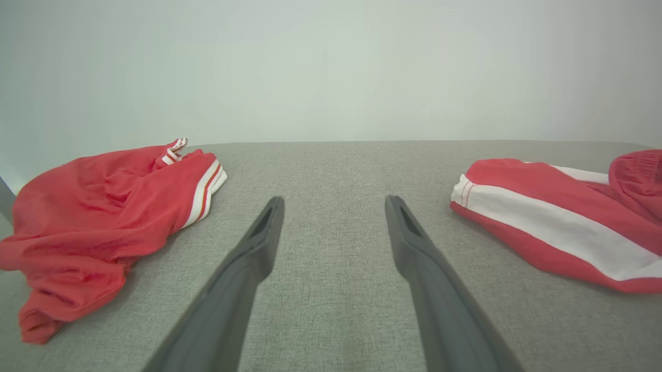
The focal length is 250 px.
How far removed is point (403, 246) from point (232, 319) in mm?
57

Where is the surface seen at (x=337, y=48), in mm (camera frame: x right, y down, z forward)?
(10, -336, 556)

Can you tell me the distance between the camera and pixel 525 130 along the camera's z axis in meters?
0.656

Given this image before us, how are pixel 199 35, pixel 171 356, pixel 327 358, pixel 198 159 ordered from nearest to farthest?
pixel 171 356, pixel 327 358, pixel 198 159, pixel 199 35

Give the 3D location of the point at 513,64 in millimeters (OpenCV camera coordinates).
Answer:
(424, -316, 576)

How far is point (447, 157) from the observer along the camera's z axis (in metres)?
0.397

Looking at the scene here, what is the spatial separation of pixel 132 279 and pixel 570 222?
0.388m

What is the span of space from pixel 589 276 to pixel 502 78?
0.559 meters

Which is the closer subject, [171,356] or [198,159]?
[171,356]

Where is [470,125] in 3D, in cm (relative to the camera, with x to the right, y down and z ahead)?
(35.6, -19.0, 64.9)

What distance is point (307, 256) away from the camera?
9.18 inches

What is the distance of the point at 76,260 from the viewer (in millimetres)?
189

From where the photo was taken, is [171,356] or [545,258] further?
[545,258]

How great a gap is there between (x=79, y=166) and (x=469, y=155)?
0.541 meters

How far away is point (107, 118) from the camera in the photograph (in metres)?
0.625

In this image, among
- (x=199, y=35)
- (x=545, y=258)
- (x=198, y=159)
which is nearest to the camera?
(x=545, y=258)

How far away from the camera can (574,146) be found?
0.451 m

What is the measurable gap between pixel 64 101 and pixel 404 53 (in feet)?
2.802

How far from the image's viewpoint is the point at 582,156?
0.410m

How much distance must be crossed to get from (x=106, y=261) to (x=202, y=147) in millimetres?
341

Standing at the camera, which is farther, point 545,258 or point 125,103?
point 125,103

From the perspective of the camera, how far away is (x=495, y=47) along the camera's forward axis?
558 mm

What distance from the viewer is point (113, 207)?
0.262 metres
